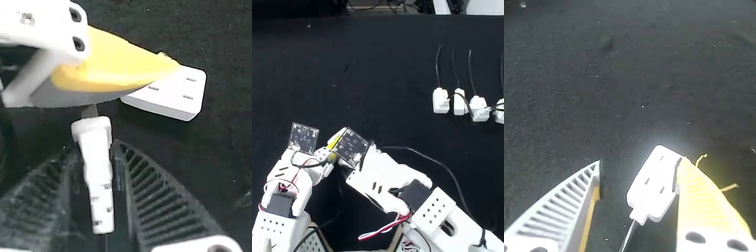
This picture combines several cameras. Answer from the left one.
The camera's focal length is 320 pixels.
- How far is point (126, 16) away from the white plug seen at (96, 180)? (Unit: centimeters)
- 13.8 cm.
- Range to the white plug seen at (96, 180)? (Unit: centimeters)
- 12.3 cm.
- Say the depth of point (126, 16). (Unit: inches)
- 8.7 in.
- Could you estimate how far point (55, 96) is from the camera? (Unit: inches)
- 4.1 in.
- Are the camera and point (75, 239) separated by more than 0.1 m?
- Yes.
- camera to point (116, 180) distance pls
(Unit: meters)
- 0.125 m.
